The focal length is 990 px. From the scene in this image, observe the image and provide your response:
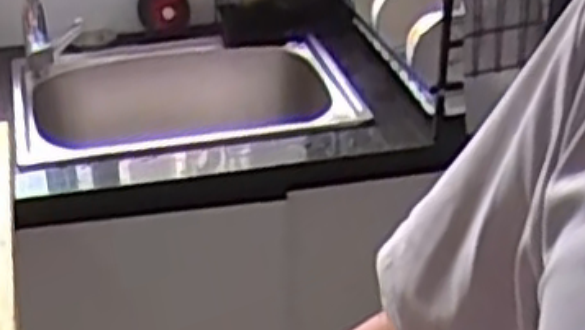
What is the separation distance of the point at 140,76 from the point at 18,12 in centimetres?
24.5

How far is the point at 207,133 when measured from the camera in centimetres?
146.5

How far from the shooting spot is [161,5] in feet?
5.99

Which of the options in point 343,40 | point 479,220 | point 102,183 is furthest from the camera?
point 343,40

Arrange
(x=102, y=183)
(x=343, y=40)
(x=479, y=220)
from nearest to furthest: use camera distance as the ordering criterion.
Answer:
(x=479, y=220), (x=102, y=183), (x=343, y=40)

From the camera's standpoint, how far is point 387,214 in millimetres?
1579

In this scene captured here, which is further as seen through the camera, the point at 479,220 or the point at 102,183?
the point at 102,183

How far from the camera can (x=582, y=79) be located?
34.4 centimetres

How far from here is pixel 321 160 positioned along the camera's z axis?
147.5 cm

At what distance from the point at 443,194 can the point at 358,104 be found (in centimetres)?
111.7

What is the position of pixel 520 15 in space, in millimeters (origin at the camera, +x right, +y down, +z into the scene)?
(296, -194, 1369)

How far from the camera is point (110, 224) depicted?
54.92 inches

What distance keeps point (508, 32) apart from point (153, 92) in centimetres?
70.9

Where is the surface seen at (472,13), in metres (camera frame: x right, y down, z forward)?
(0.232, -0.195, 1.347)

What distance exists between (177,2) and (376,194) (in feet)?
1.80

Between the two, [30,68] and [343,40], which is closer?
[30,68]

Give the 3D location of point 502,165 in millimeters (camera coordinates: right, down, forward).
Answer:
(83, 0, 410)

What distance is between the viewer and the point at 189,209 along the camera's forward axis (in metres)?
1.43

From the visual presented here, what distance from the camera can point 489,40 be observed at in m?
1.37

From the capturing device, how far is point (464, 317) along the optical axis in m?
0.43

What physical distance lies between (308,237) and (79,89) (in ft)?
1.65

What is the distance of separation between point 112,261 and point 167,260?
85 millimetres
